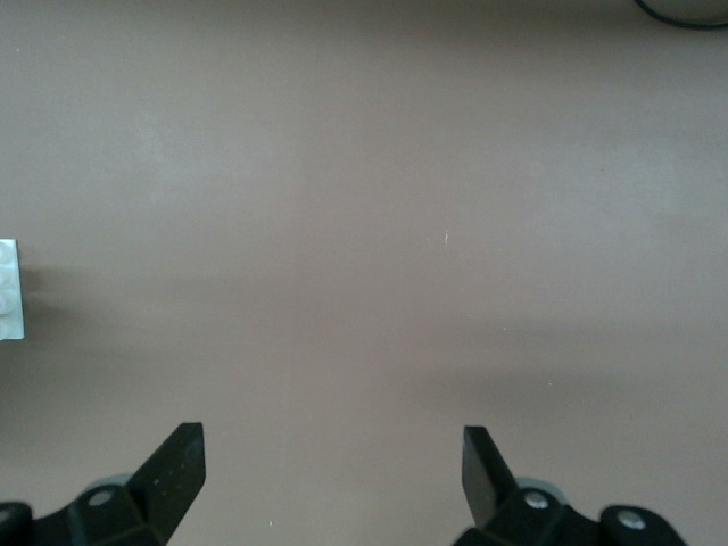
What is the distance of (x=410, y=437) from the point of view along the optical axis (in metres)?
0.592

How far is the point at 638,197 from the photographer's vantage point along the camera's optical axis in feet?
1.855

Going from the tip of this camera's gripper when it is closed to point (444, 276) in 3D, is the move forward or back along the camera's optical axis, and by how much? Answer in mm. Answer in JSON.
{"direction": "forward", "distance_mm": 406}

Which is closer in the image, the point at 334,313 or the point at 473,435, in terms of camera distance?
the point at 473,435

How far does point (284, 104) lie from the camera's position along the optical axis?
1.773 feet

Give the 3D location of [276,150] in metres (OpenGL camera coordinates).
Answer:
(-0.112, 0.154, -0.546)

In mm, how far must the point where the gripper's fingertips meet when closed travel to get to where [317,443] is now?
460

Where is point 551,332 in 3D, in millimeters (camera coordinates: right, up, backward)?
(244, -77, -582)

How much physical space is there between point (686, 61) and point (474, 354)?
0.455 m

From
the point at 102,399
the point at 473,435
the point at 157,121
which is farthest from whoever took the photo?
the point at 102,399

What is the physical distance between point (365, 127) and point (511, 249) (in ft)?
0.793

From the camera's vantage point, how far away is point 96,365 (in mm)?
569

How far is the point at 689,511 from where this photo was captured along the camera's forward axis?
0.612 metres

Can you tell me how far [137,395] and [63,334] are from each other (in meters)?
0.122

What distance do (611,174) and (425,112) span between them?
0.252m

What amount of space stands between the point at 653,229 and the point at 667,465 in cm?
33.0

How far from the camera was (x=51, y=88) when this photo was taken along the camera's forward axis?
0.530m

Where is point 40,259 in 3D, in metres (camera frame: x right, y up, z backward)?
(-0.414, 0.019, -0.553)

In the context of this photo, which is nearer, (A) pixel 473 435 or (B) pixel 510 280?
(A) pixel 473 435

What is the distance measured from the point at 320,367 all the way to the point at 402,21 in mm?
447

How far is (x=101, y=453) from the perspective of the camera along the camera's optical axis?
58.2cm

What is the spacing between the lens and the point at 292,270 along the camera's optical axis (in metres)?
0.563

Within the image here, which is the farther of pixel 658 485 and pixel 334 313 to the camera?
pixel 658 485

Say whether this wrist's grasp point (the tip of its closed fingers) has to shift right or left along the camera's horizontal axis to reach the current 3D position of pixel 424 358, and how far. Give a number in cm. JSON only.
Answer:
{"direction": "right", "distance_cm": 8.7}

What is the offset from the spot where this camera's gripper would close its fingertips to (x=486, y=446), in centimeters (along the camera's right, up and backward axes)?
(4.6, 0.9, 3.4)

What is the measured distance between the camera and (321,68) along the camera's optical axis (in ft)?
1.763

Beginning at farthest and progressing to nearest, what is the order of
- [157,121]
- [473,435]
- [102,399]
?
[102,399], [157,121], [473,435]
